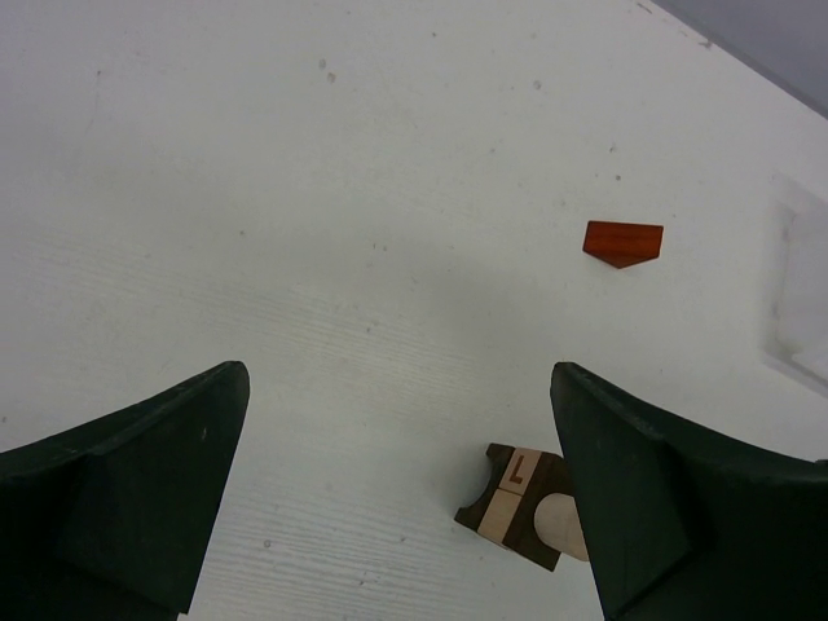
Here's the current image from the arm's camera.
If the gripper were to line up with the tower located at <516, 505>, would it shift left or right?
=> Right
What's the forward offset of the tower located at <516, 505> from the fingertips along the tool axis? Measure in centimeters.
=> About 3.4cm
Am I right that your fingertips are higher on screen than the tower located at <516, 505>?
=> Yes
